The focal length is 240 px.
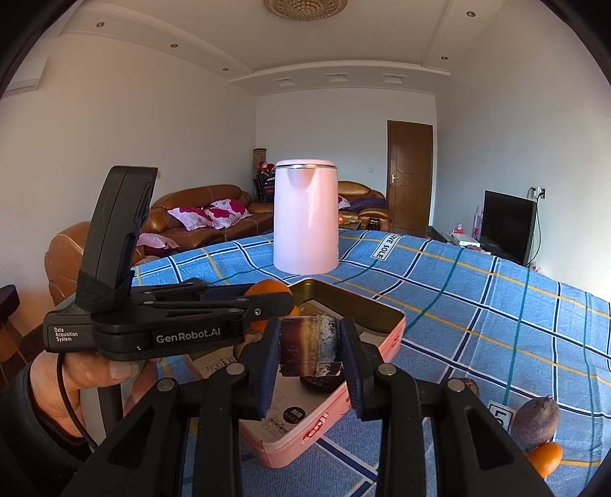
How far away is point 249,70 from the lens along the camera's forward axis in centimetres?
285.1

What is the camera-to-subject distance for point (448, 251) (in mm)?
408

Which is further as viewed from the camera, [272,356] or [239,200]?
[239,200]

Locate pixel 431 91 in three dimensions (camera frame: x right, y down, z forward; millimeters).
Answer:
(2249, -3124, 2981)

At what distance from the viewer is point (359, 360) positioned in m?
0.083

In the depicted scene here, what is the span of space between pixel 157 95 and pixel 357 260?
3.278m

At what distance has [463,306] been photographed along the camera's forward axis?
1.030 ft

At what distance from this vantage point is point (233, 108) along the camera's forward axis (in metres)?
3.382

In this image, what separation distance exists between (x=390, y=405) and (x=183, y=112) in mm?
3658

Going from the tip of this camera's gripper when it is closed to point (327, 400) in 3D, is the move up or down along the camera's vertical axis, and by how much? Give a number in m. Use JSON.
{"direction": "down", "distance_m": 0.055}

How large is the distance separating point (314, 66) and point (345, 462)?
4.150m

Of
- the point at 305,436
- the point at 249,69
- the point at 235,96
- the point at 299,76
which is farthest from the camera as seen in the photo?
the point at 235,96

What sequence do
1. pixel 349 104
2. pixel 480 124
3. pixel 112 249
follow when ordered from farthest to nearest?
pixel 349 104
pixel 480 124
pixel 112 249

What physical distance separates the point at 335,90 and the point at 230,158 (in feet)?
7.742

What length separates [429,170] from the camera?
3721mm

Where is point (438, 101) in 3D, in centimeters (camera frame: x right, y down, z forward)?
(231.8, -287.2, 294.4)

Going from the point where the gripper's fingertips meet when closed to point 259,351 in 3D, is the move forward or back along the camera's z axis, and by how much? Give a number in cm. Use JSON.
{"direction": "back", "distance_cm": 4.0}

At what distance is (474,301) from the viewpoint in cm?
31.5

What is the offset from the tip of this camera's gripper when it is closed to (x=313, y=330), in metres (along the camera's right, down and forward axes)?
(0.002, -0.003, -0.014)

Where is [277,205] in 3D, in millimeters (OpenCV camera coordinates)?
(-59, -110, 436)

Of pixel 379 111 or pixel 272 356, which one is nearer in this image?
pixel 272 356

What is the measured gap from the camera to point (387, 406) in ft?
0.204

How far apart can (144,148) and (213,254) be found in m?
2.725

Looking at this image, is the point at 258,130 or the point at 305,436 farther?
the point at 258,130

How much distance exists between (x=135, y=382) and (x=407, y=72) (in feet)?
13.874

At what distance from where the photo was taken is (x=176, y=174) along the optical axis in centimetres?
262.4

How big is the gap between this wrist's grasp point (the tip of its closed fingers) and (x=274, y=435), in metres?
0.105
